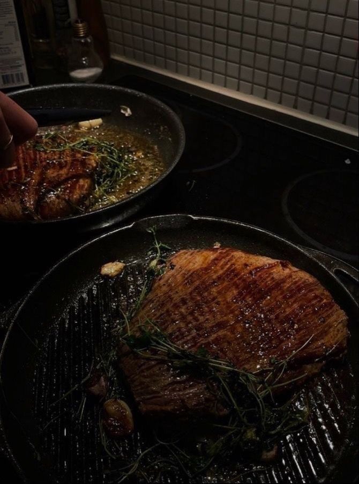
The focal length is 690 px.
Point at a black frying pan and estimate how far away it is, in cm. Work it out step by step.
Location: (138, 122)
Edge pixels: (79, 230), (130, 90)
Apparent size = sqrt((130 - 79)^2 + (230 - 90)^2) = 149 px
Real size ≈ 19.9 cm
Depth = focal length * real size / apparent size = 690 * 19.9 / 149 = 92.2 cm
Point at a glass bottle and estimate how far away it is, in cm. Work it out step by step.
Location: (83, 55)
Edge pixels: (79, 19), (87, 81)
Apparent size = sqrt((87 - 79)^2 + (81 - 19)^2) = 63 px
Real size ≈ 9.4 cm
Depth = focal length * real size / apparent size = 690 * 9.4 / 63 = 103.0 cm
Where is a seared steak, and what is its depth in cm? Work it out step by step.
Location: (232, 324)
Edge pixels: (120, 354), (330, 297)
Apparent size = sqrt((330 - 120)^2 + (354 - 297)^2) = 218 px
Real size ≈ 20.5 cm
Depth = focal length * real size / apparent size = 690 * 20.5 / 218 = 64.9 cm
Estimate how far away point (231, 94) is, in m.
1.00
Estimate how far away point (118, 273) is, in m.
0.72
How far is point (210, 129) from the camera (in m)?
0.96
